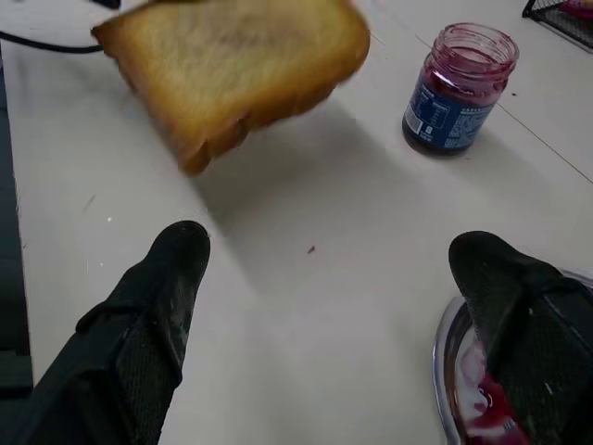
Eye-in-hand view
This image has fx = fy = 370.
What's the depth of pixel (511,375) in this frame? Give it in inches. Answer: Approximately 3.0 in.
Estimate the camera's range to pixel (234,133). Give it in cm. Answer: It's 18.5 cm away.
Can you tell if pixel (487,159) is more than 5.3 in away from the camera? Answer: Yes.
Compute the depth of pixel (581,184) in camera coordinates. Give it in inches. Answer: Looks like 11.1 in.
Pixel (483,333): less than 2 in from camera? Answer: No.
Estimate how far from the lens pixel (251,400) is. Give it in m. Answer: Pixel (251,400) sits about 0.183 m away.
